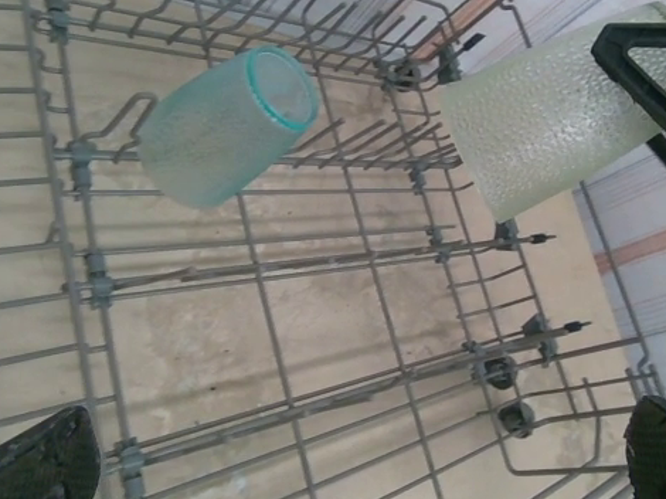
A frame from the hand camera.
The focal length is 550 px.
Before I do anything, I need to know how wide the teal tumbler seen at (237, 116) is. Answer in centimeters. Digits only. 6.7
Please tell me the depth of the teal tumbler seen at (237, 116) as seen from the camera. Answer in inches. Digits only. 12.3
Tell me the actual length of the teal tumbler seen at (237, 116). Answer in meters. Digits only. 0.118
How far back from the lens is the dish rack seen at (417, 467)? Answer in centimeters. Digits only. 45.8
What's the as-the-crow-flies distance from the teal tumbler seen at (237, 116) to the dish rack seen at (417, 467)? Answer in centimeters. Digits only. 32.0
